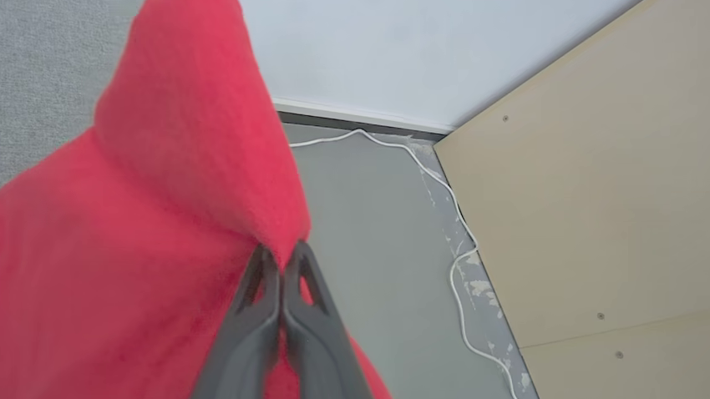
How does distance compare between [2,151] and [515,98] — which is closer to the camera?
[2,151]

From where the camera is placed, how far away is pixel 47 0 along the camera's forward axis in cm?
29.7

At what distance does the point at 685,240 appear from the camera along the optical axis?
77.3 centimetres

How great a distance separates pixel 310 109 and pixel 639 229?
65.5cm

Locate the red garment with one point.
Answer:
(96, 310)

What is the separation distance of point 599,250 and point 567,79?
1.158 ft

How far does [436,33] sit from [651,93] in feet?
1.337

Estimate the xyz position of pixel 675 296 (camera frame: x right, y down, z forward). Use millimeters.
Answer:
(558, 171, 782)

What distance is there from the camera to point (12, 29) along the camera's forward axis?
0.263 metres

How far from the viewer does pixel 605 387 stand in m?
0.856

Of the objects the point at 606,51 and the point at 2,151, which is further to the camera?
the point at 606,51

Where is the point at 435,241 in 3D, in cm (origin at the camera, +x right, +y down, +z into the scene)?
(17.3, 9.2, 92.8)

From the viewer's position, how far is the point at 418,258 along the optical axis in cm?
86.8

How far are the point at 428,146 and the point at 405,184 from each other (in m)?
0.161

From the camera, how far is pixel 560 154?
0.921 m

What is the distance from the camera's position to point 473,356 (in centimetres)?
84.3

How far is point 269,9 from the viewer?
0.592 meters

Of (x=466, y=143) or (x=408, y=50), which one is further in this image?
(x=466, y=143)
